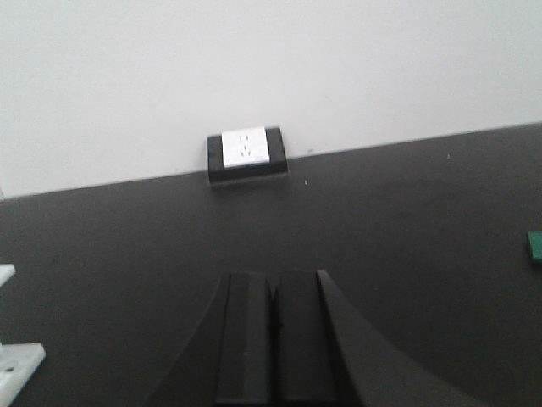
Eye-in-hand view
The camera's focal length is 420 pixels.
> Please report the distance between the lens and point [107, 151]. A rough figure will do.
83 centimeters
> Compare the depth of point [406, 243] and point [15, 250]. Which is farther?
Point [15, 250]
> Point [406, 243] from point [107, 151], distance? A rough figure will do.
61 centimeters
> Estimate how far from the lens point [328, 109] is. A rough figure will do.
83 centimeters
> What's the depth of point [7, 19] in this frame? A rough figure will do.
73 centimeters
> is the camera less than 34 centimeters away from point [300, 164]
Nope
> Report the point-to-point distance between point [7, 19] and point [15, 250]. A rough figure will do.
42 centimeters
